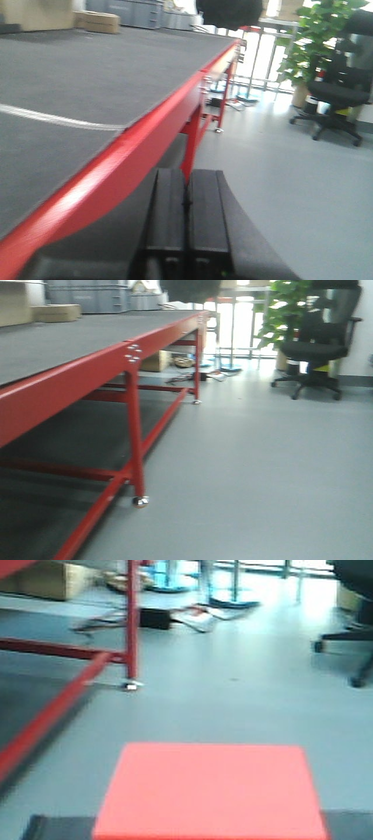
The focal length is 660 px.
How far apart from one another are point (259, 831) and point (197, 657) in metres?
2.81

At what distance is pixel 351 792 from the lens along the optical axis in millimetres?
1947

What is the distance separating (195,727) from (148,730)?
164 mm

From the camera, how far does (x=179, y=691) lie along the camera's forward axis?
257.6 centimetres

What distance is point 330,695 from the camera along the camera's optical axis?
254.7 centimetres

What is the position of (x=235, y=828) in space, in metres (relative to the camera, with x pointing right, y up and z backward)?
(0.007, -0.017, -0.090)

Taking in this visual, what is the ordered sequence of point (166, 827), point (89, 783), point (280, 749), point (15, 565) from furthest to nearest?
point (89, 783), point (15, 565), point (280, 749), point (166, 827)

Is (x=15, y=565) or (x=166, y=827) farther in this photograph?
(x=15, y=565)

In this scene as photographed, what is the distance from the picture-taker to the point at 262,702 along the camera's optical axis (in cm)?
249.5

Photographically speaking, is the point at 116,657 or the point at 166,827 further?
the point at 116,657

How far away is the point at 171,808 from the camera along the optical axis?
0.10 meters

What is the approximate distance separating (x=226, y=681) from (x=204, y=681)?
0.301 ft

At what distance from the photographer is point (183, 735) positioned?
2.25m

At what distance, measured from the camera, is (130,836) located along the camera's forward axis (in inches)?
3.54

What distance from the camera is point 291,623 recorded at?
3.29 metres

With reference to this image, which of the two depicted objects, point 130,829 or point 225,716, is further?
point 225,716

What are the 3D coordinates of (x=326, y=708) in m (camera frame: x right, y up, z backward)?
(0.515, -0.031, -2.440)

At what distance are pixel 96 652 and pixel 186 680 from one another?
383 mm

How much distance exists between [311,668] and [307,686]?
19.2 centimetres

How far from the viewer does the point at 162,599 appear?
11.767ft

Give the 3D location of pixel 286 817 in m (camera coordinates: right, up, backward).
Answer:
(0.014, -0.017, -0.094)

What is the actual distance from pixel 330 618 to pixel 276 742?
4.503 feet

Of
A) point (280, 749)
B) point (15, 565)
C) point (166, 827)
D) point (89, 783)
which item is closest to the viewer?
point (166, 827)
